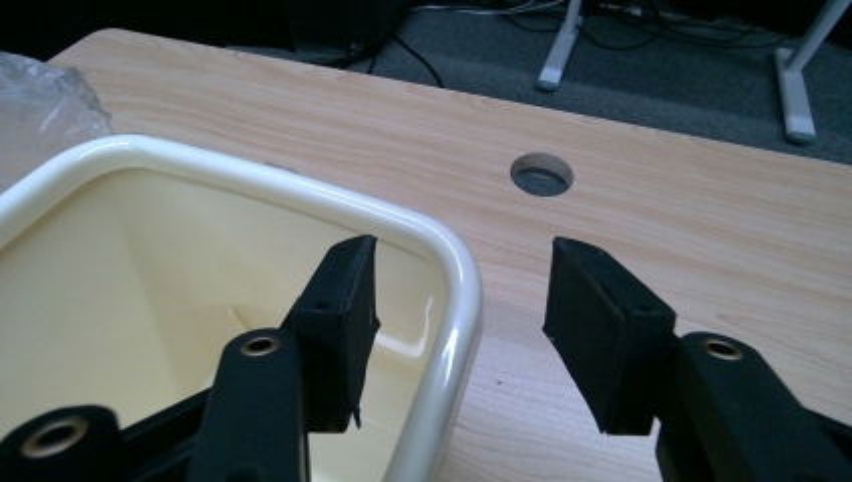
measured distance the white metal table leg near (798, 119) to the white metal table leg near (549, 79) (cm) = 74.7
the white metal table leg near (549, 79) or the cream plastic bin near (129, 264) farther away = white metal table leg
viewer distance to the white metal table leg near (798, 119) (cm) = 130.8
